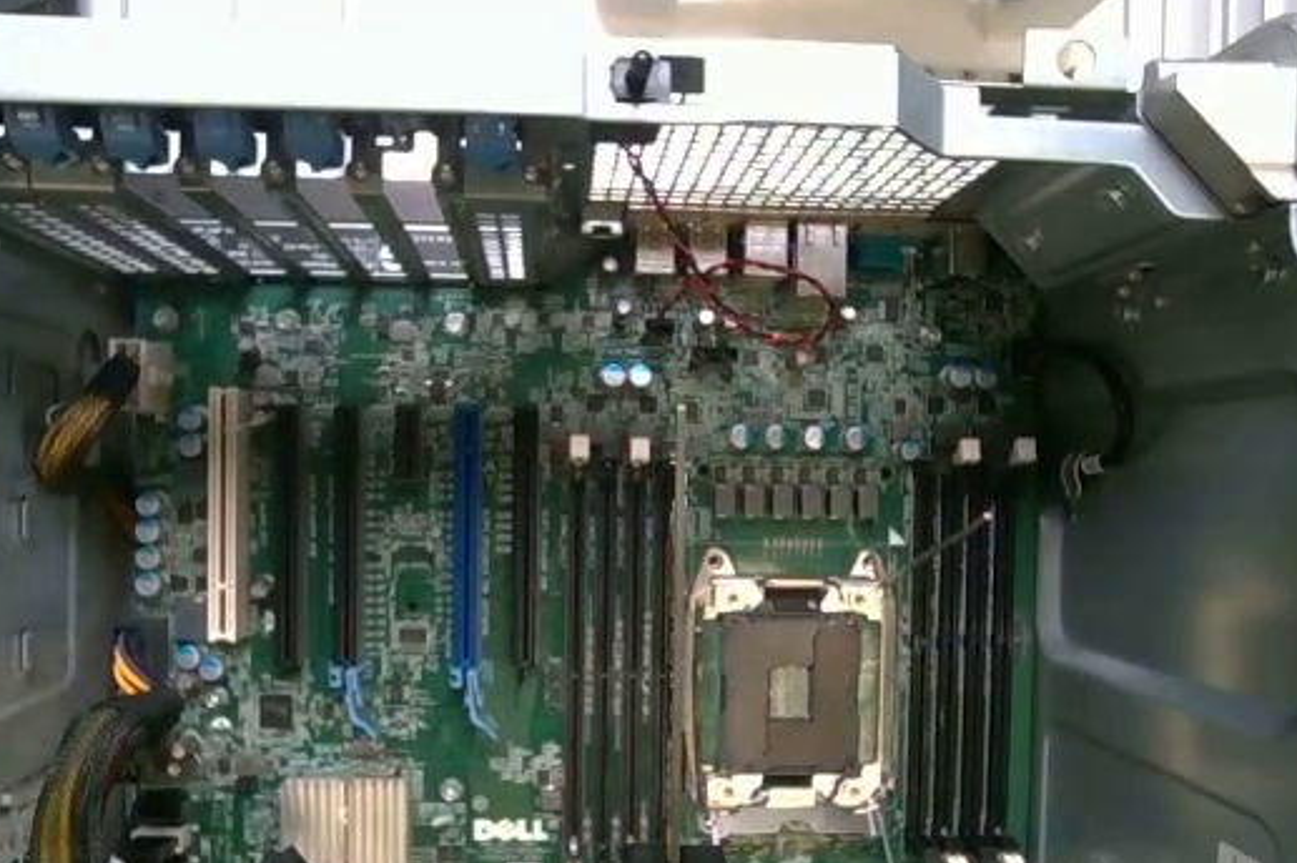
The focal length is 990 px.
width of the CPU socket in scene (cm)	7.0
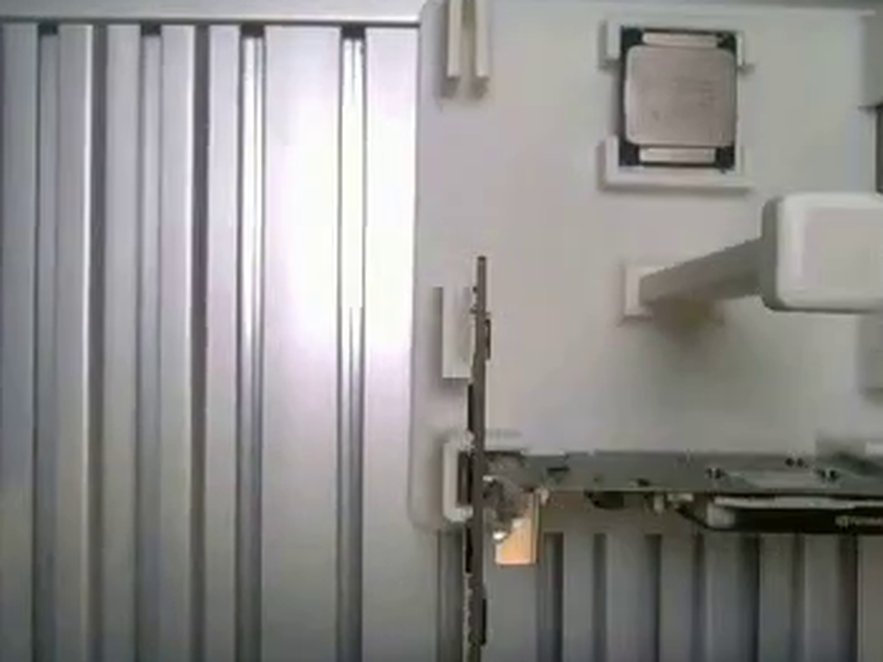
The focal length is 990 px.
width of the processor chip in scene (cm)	4.3
